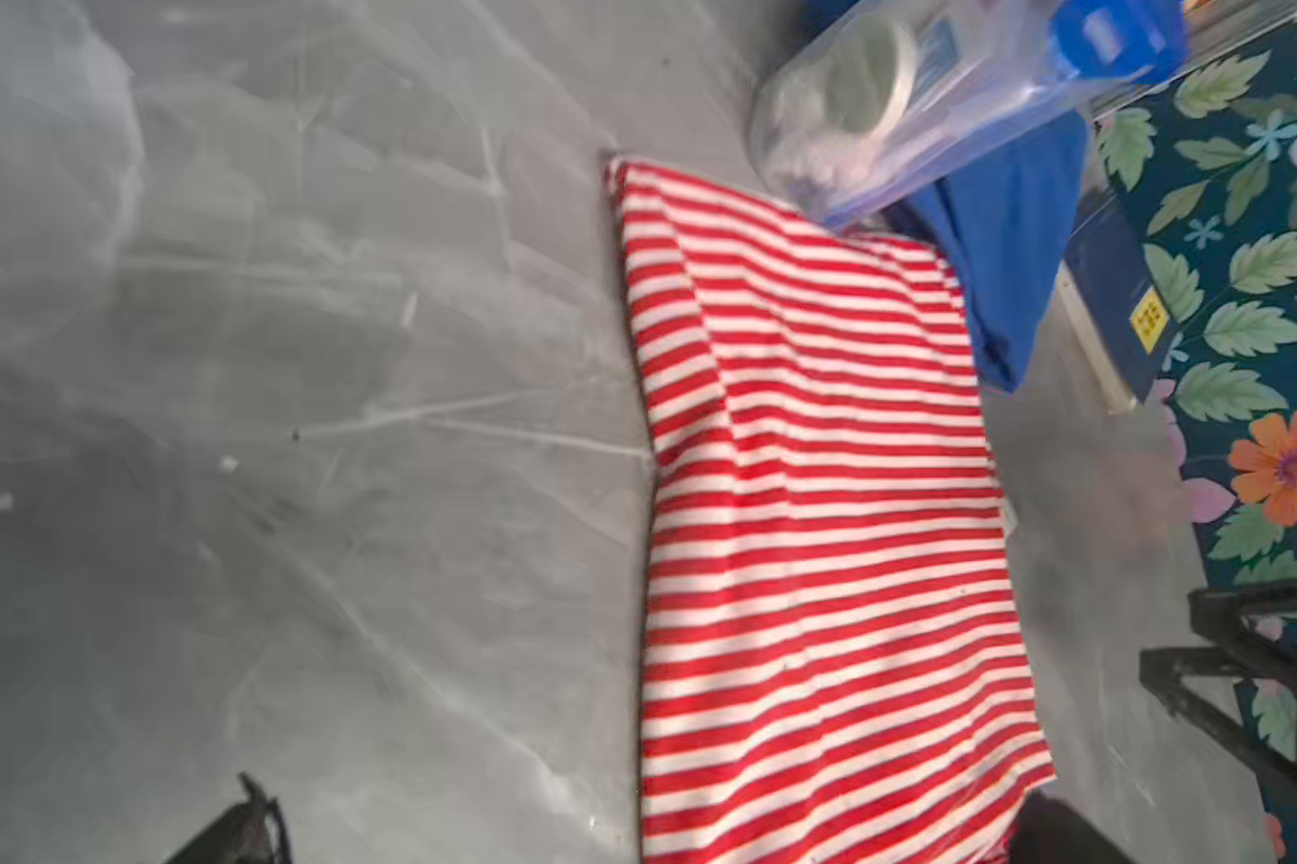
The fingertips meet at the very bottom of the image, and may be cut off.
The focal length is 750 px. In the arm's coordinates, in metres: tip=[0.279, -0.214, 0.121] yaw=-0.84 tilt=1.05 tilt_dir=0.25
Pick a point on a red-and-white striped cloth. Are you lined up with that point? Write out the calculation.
Red-and-white striped cloth: at (844, 757)
Spot straight below the gripper: (340, 818)
Error right in the picture ≈ 0.173 m
Error up in the picture ≈ 0.013 m
Picture right, in the arm's axes = (cos(yaw), sin(yaw)) = (cos(-0.84), sin(-0.84)) = (0.667, -0.745)
Picture up, in the arm's axes = (-sin(yaw), cos(yaw)) = (0.745, 0.667)
Move = error right · picture right + error up · picture up = 0.173 · (0.667, -0.745) + 0.013 · (0.745, 0.667) = (0.125, -0.120) m
Goal = tip + move = (0.279, -0.214) + (0.125, -0.120) = (0.404, -0.334) m
Distance to move = √(0.125² + (-0.120)²) = 0.173 m
Lined up (within 0.02 m)? 0.173 ≥ 0.02, so no
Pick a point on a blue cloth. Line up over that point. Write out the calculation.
Blue cloth: at (993, 214)
Spot straight below the gripper: (340, 818)
Error right in the picture ≈ 0.320 m
Error up in the picture ≈ 0.289 m
Picture right, in the arm's axes = (cos(yaw), sin(yaw)) = (cos(-0.84), sin(-0.84)) = (0.667, -0.745)
Picture up, in the arm's axes = (-sin(yaw), cos(yaw)) = (0.745, 0.667)
Move = error right · picture right + error up · picture up = 0.320 · (0.667, -0.745) + 0.289 · (0.745, 0.667) = (0.429, -0.046) m
Goal = tip + move = (0.279, -0.214) + (0.429, -0.046) = (0.708, -0.260) m
Distance to move = √(0.429² + (-0.046)²) = 0.431 m
Already lined up (within 0.02 m)? 0.431 ≥ 0.02, so no
